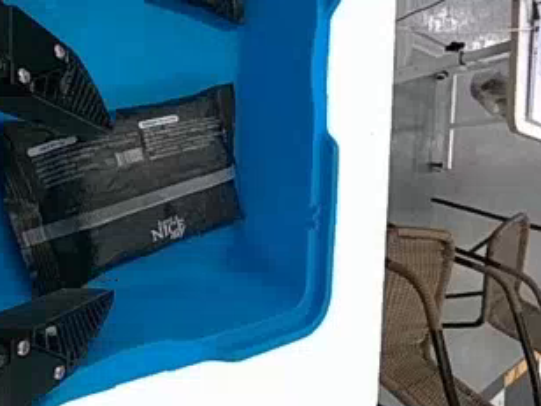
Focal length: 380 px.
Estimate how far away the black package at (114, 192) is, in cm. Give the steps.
Actual size ~ 12.5 cm
Opposite edges: (7, 211), (232, 172)
Apparent size = sqrt((232 - 7)**2 + (211 - 172)**2) = 228 px
Depth = focal length * actual size / apparent size = 380 * 12.5 / 228 = 20.8 cm
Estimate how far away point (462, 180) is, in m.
2.268
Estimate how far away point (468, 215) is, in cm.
233.5
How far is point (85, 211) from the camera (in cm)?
18.9
